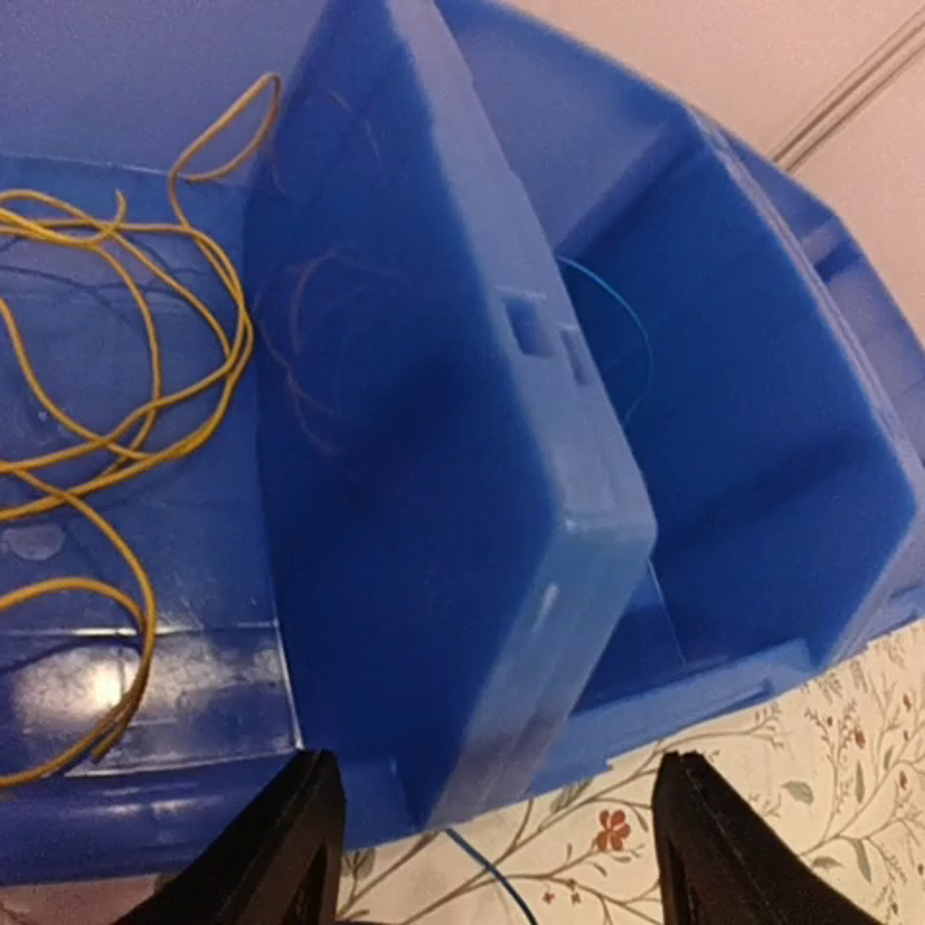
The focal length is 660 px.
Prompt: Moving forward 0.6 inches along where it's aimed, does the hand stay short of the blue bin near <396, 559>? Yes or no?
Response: yes

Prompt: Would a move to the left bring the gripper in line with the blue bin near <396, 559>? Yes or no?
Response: yes

